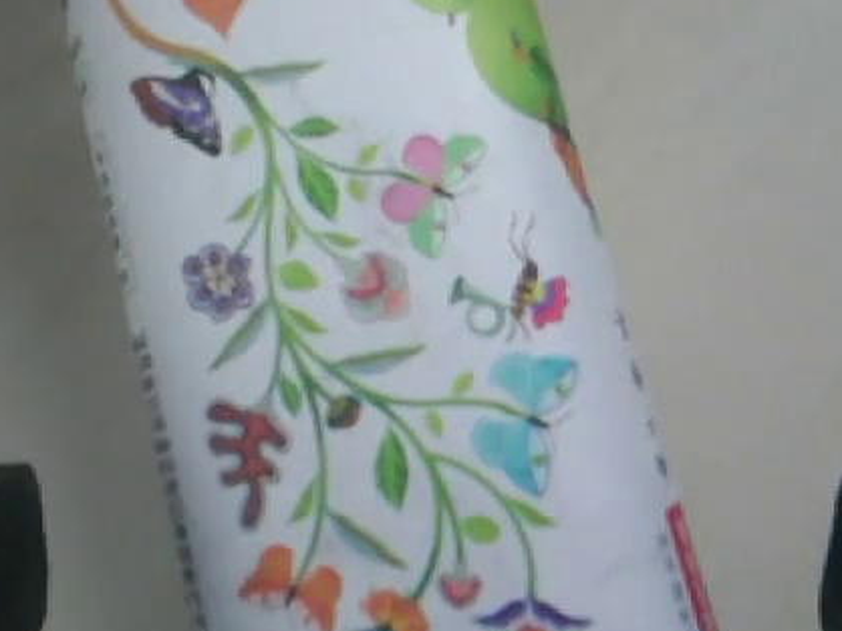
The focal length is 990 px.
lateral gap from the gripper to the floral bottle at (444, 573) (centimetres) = 0.1 to the left
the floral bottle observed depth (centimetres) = 10.4
